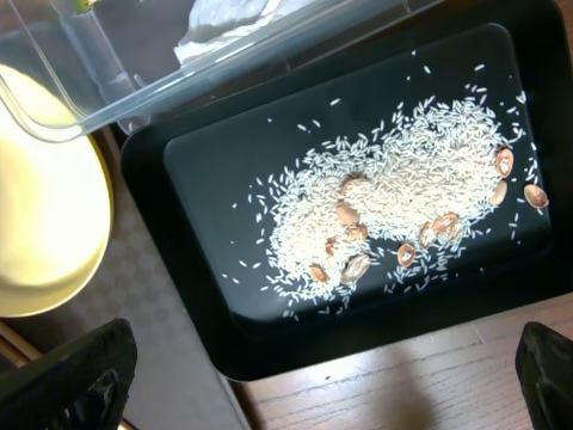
- If I drew a straight line from the surface at (373, 386) to the surface at (506, 78), how long would it be in centimeters? Answer in a sentence.
- The direct distance between the surface at (373, 386) and the surface at (506, 78) works out to 25.6 cm.
- If I drew a straight line from the surface at (431, 128) to the surface at (559, 207), how long would it be in centimeters? Answer in a sentence.
- The direct distance between the surface at (431, 128) and the surface at (559, 207) works out to 10.5 cm.
- If I drew a straight line from the surface at (37, 282) to the surface at (318, 30), how long would it be in centimeters? Answer in a sentence.
- The direct distance between the surface at (37, 282) and the surface at (318, 30) works out to 28.5 cm.
- Camera-to-surface at (37, 282) range in centimeters? Answer in a sentence.
- The camera is separated from the surface at (37, 282) by 32.2 cm.
